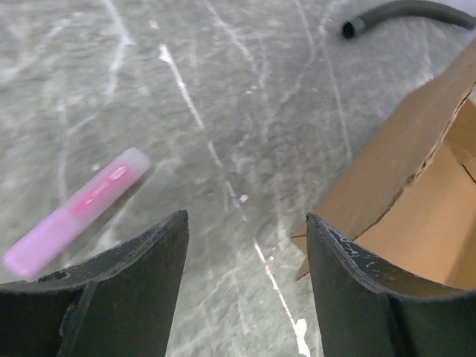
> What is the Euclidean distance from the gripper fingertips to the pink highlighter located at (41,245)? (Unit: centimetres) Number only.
15.1
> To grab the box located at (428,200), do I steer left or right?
right
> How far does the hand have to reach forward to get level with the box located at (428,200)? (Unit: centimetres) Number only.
14.0
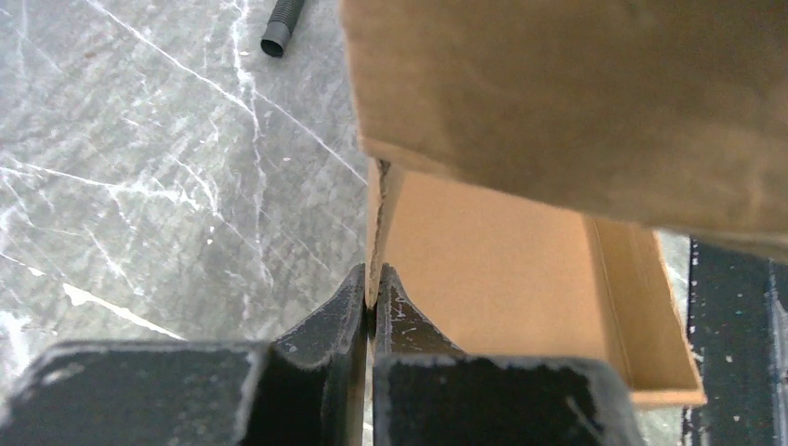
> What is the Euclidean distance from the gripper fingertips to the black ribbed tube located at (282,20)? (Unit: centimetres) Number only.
34.8
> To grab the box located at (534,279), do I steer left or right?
right
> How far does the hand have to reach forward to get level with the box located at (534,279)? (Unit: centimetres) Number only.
7.6
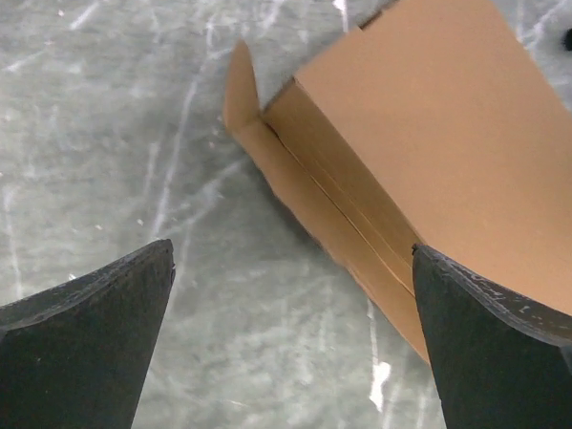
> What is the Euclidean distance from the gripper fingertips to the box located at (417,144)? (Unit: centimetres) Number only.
14.1
